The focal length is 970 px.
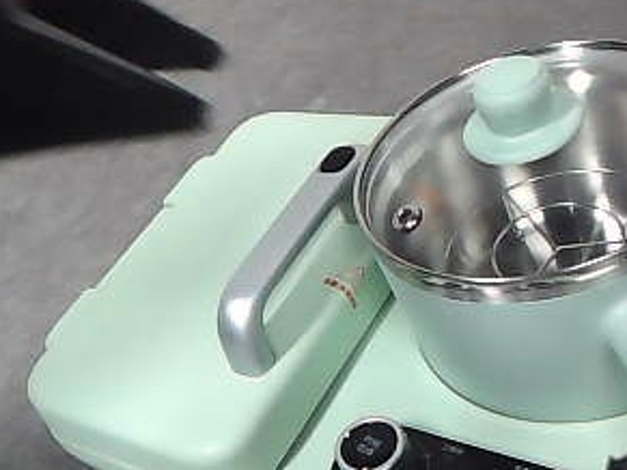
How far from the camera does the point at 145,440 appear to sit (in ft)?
1.546

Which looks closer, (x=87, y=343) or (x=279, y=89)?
(x=87, y=343)

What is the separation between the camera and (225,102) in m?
0.857

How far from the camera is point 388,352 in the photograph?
0.494 m

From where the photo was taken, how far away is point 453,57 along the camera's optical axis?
30.53 inches

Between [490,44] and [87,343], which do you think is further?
[490,44]

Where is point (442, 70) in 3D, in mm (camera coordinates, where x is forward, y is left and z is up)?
(768, -100, 128)

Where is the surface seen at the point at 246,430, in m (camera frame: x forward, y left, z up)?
(0.451, 0.031, -0.091)

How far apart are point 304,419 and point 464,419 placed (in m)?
0.076

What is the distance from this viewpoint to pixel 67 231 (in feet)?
2.604

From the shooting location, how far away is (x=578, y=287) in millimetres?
372

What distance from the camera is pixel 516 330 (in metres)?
0.392

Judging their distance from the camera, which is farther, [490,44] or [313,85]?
[313,85]

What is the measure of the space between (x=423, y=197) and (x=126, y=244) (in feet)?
1.220

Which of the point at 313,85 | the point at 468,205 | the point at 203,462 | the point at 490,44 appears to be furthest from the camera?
the point at 313,85

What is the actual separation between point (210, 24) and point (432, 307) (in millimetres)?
643

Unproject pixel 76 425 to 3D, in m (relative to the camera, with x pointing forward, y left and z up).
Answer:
(0.505, 0.125, -0.101)

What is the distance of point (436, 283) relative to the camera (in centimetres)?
39.6

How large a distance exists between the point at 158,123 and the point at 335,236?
0.657ft

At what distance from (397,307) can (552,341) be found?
0.134m

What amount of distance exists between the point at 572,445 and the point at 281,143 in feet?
0.896

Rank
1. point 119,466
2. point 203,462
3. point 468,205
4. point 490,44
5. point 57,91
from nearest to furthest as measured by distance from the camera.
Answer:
point 57,91 → point 468,205 → point 203,462 → point 119,466 → point 490,44

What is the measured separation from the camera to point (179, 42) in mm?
393
